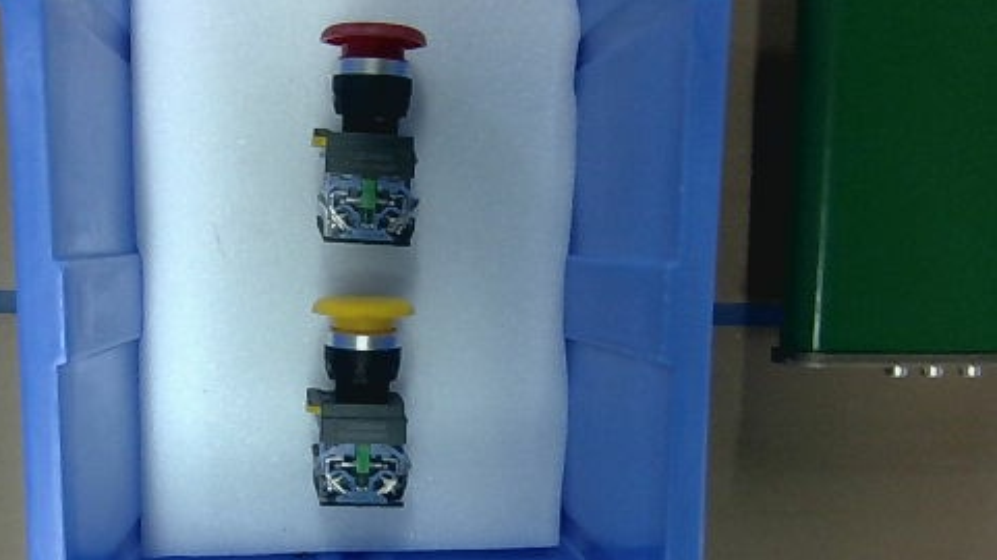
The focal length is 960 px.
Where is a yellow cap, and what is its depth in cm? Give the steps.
Pixel: (355, 314)
Opposite edges: (320, 314), (411, 314)
Apparent span = 411 - 320 = 91 px
Physical span ≈ 3.4 cm
Distance = focal length * physical span / apparent span = 960 * 3.4 / 91 = 35.9 cm
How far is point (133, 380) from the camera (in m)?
0.373
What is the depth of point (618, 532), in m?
0.332
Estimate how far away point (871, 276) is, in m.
0.352
